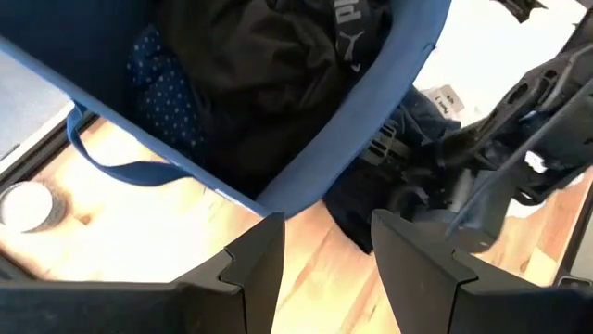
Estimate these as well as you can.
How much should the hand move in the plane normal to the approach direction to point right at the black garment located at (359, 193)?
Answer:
70 mm right / 114 mm down
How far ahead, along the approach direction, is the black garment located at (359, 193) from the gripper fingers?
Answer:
276 mm
